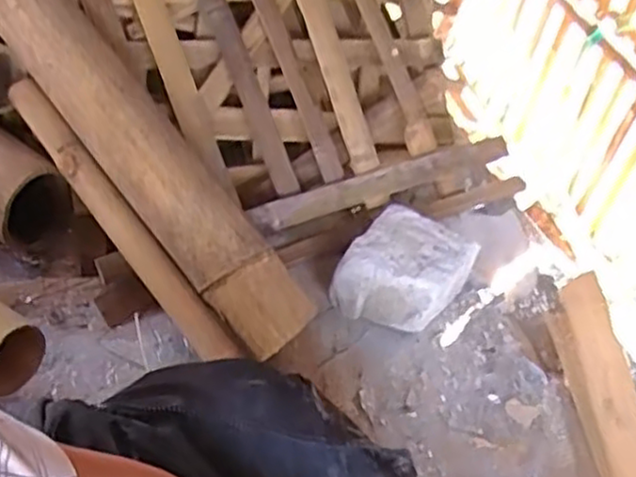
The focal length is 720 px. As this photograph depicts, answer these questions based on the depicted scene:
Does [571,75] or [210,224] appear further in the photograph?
[571,75]

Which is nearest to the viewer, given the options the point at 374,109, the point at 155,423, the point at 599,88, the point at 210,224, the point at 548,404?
the point at 155,423

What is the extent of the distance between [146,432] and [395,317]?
388 millimetres

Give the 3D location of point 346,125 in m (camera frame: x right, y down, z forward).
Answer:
(0.030, -0.132, 0.906)

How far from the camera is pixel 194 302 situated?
737mm

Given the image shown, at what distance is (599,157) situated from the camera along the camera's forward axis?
1.93 metres

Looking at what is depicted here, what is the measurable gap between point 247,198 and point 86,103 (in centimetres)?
22.2

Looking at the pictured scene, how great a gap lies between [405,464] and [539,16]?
1.86 meters

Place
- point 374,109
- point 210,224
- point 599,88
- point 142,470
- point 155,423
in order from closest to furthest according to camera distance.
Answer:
point 142,470 < point 155,423 < point 210,224 < point 374,109 < point 599,88

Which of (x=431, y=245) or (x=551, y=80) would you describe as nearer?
(x=431, y=245)

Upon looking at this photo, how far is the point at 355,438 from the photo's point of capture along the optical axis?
1.842 ft

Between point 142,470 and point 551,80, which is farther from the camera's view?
point 551,80

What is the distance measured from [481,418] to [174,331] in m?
0.34

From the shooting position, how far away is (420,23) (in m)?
1.09

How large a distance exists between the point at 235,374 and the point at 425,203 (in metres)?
0.51

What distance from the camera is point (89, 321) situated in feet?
2.49

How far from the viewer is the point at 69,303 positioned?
2.511 ft

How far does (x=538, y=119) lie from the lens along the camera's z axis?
211.6 centimetres

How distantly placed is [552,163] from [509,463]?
1448 millimetres

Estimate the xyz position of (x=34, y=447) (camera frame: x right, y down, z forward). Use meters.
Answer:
(-0.139, 0.102, 0.328)

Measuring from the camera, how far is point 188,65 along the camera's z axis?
0.90m

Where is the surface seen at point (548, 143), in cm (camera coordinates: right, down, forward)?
(60.0, -24.1, 208.5)

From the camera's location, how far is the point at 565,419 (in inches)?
30.87
